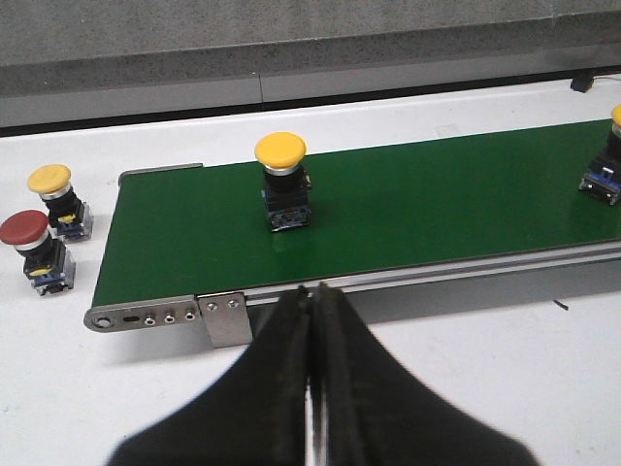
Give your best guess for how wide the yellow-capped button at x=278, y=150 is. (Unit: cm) 3.8
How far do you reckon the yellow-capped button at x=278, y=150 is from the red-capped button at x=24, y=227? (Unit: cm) 22.4
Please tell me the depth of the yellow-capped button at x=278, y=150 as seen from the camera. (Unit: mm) 350
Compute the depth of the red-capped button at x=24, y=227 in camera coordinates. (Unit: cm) 39.4
